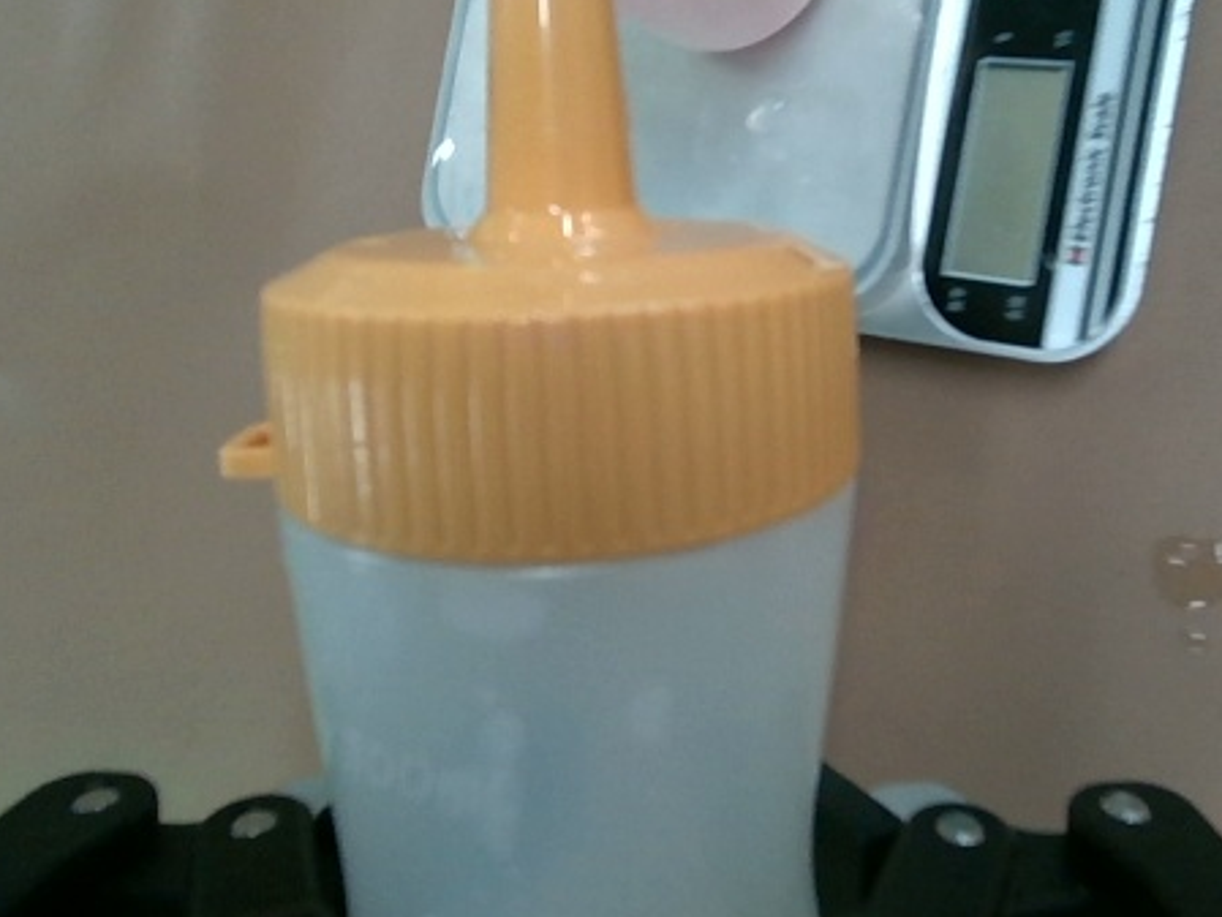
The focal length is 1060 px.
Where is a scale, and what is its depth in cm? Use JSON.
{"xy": [956, 123], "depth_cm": 25.8}
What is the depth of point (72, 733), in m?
0.417
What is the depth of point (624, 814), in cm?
8.4
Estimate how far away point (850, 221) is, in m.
0.255
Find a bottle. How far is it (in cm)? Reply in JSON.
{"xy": [556, 442], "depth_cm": 7.3}
